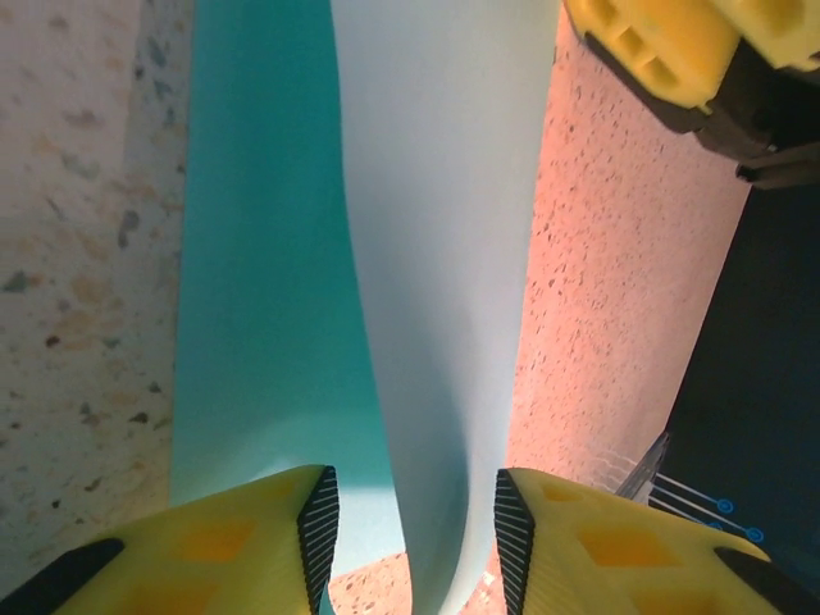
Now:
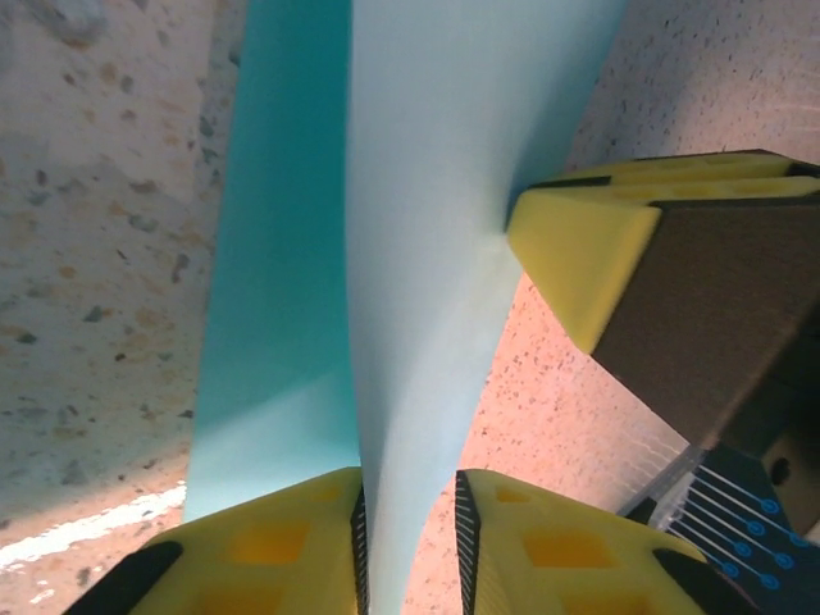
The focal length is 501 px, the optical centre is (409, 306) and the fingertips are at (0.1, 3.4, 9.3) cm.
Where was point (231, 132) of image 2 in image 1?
[187, 64]
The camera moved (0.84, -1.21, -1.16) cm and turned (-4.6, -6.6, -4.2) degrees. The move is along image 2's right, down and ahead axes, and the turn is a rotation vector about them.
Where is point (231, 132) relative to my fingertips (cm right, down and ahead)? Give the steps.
Same point in image 1: (187, 64)
Lens distortion: small
Corrected for the turn = (187, 64) rotated by (4.6, 6.6, 4.2) degrees = (264, 10)
Disparity in y = 10 − 132 = -122 px
Pixels from centre = 10 − 306 = -296 px
Depth = (focal length × move down − pixels from centre × move ahead) / disparity = (501 × (-1.21) − (-296) × (-1.16)) / (-122) = (-606.21 − 343.36) / (-122) = -949.57 / (-122) = 7.8 cm
Right of the camera = (x − centre x) × depth / focal length = (231 − 409) × 7.8 / 501 = -2.8 cm
Down from the camera = (y − centre y) × depth / focal length = (132 − 306) × 7.8 / 501 = -2.7 cm
Offset = (right, down, depth) − fingertips = (-2.8, -2.7, 7.8) − (0.1, 3.4, 9.3) = (-2.9, -6.1, -1.5) cm
Between the fingers? no
